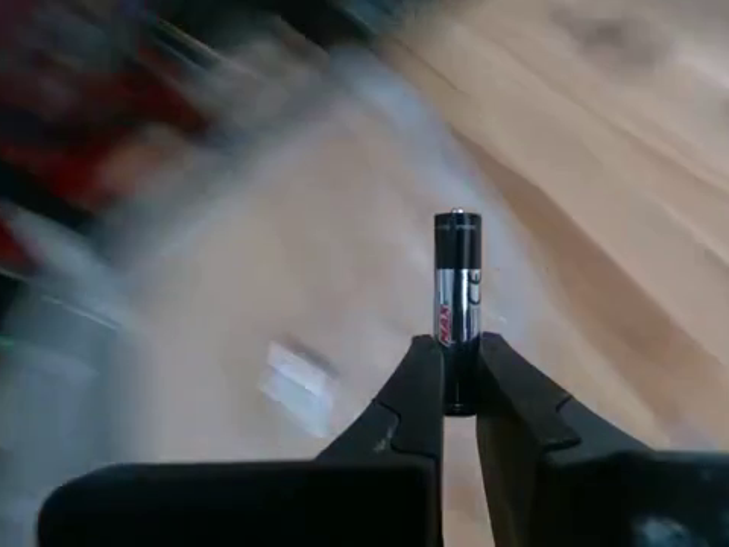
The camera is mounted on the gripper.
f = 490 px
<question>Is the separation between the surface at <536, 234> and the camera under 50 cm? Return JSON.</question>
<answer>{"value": true}</answer>
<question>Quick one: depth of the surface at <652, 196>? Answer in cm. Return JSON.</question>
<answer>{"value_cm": 29.6}</answer>
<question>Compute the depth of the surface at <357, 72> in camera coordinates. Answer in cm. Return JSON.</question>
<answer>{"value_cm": 56.0}</answer>
